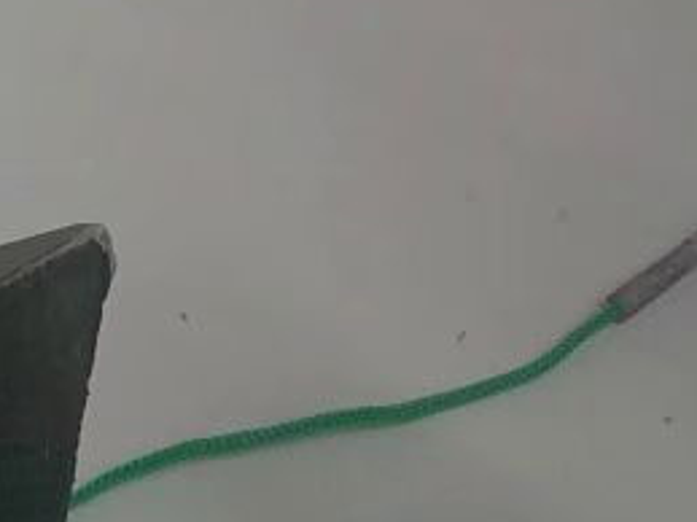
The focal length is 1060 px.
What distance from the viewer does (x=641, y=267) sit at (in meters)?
0.184

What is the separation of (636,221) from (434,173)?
3.7cm

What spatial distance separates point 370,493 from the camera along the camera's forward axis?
15.6 centimetres

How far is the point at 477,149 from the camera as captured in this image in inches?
7.82

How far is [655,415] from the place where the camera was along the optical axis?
16.5 centimetres

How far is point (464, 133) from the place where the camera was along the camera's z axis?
0.201 m

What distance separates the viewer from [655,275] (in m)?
0.182

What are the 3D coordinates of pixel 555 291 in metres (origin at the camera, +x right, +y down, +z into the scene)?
(0.035, 0.005, 0.180)

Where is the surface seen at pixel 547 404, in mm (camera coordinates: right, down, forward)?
(31, 22, 166)

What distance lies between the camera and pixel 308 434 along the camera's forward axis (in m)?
0.162

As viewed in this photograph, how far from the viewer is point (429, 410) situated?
6.50 inches

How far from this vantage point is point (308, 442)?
0.529 feet

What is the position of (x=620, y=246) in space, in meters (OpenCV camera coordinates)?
(0.048, -0.003, 0.187)
